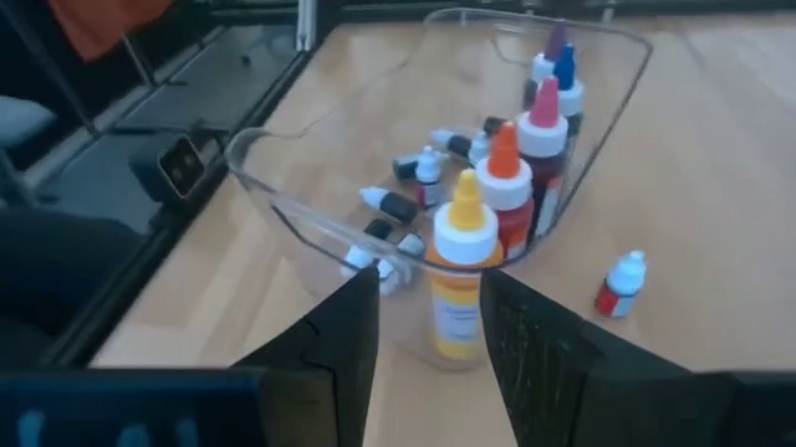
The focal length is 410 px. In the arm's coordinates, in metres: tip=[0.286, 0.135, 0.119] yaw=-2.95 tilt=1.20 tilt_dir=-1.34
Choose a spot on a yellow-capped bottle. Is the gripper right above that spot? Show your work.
Yellow-capped bottle: at (458, 311)
Spot straight below the gripper: below the image
Error right in the image ≈ 0.010 m
Error up in the image ≈ 0.040 m
Image right, in the arm's axes = (cos(yaw), sin(yaw)) = (cos(-2.95), sin(-2.95)) = (-0.982, -0.190)
Image up, in the arm's axes = (-sin(yaw), cos(yaw)) = (0.190, -0.982)
Move = error right × image right + error up × image up = 0.010 × (-0.982, -0.190) + 0.040 × (0.190, -0.982) = (-0.002, -0.041) m
Target = tip + move = (0.286, 0.135) + (-0.002, -0.041) = (0.284, 0.094) m
Distance to move = √((-0.002)² + (-0.041)²) = 0.041 m
Lined up (within 0.02 m)? 0.041 ≥ 0.02, so no
